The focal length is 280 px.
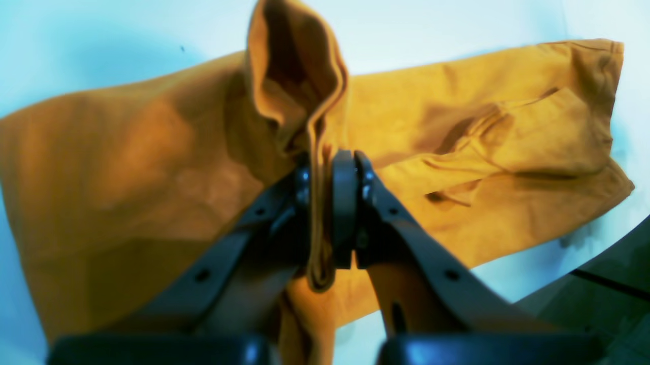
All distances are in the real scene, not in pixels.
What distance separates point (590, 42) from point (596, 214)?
0.15 m

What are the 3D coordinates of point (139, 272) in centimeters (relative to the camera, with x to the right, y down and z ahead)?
(-9.3, 4.3, 13.4)

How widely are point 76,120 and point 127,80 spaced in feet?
0.10

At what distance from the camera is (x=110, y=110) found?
0.12m

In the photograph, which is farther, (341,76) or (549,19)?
(549,19)

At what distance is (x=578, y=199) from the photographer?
9.14 inches

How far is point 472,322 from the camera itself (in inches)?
2.02

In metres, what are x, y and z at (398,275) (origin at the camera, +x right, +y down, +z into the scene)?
(0.019, 0.025, 0.077)

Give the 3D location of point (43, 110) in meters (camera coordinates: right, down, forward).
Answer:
(-0.130, -0.034, 0.122)

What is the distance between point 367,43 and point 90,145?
163 millimetres

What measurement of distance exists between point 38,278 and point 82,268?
2.1 cm

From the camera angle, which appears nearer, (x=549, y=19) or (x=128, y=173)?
(x=128, y=173)

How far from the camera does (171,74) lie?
0.453 feet

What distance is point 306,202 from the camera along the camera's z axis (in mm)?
94

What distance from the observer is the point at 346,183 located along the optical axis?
9.7cm

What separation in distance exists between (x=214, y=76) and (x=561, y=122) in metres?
0.25

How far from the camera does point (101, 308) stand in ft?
0.43

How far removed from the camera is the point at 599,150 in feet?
0.74

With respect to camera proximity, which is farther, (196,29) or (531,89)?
(531,89)

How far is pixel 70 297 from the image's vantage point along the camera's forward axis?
127 mm
